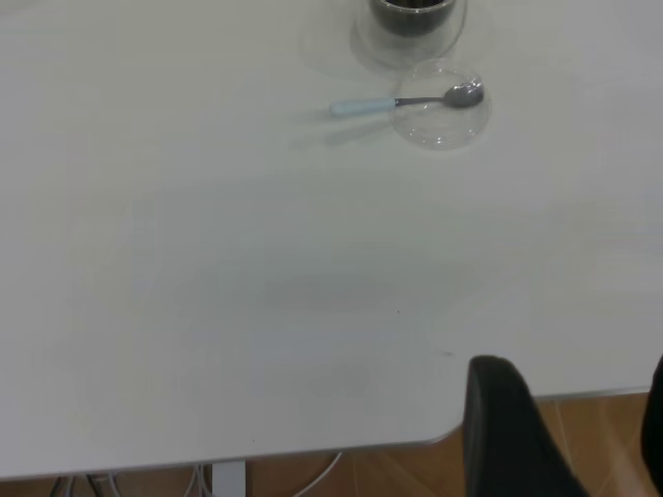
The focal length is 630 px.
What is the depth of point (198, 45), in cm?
60.7
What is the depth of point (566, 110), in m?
0.571
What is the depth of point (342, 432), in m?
0.455
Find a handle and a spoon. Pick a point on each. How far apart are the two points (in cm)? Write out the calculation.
Handle: at (369, 106), depth ≈ 57.2 cm
Spoon: at (466, 95), depth ≈ 57.2 cm
Offset across the image ≈ 8.8 cm
Depth offset = 57.2 - 57.2 = 0.0 cm
Distance = sqrt(offset across the image^2 + depth offset^2) = sqrt(8.8^2 + 0.0^2) = 8.8 cm
